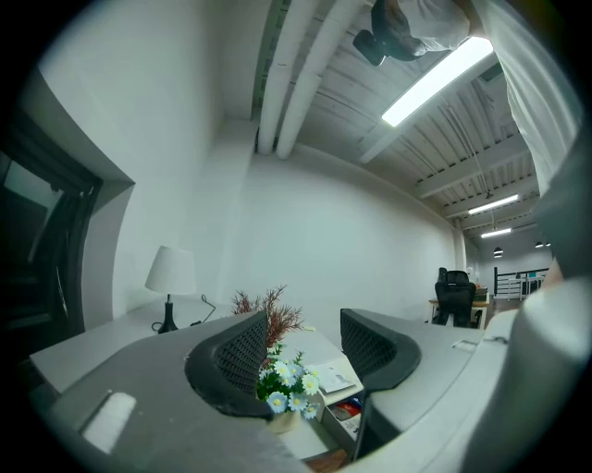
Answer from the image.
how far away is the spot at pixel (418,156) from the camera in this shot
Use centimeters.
163 cm.

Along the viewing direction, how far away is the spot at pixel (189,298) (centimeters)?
83 cm.

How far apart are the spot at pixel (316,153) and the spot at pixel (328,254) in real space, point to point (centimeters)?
126 cm.

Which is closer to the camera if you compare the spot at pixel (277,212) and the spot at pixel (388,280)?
The spot at pixel (277,212).

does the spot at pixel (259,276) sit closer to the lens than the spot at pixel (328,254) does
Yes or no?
Yes.

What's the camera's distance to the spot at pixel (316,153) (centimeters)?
161 cm.

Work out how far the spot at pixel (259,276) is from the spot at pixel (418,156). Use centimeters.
286 cm.

